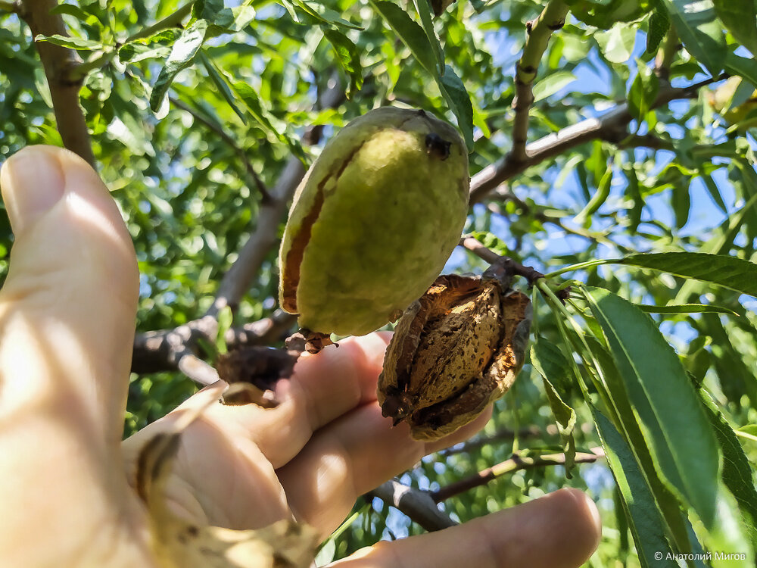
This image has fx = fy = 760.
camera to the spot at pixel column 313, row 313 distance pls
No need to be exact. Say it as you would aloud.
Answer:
nineteen centimetres
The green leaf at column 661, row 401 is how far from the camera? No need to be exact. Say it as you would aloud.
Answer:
sixteen centimetres
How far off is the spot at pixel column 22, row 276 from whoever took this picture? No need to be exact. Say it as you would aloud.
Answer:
seventeen centimetres
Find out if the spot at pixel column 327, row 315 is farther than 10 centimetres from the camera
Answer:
yes
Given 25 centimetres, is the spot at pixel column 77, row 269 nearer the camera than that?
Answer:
yes
